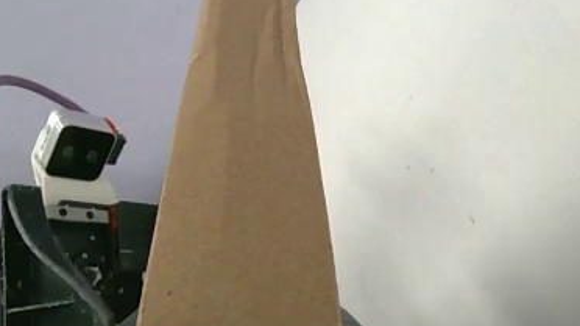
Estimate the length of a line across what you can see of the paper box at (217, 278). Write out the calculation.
True span ≈ 2.8 cm
Edge pixels: (144, 289), (332, 262)
Span in the image = √((332 − 144)² + (289 − 262)²) = 190 px
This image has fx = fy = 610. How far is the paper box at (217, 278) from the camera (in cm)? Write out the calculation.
Depth = focal length × true span ÷ span in the image = 610 × 2.8 ÷ 190 = 9.0 cm
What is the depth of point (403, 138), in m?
0.501
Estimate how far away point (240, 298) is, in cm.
8.8
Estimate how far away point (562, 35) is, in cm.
39.7
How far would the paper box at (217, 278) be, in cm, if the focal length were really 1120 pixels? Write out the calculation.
Depth = focal length × true span ÷ span in the image = 1120 × 2.8 ÷ 190 = 16.5 cm
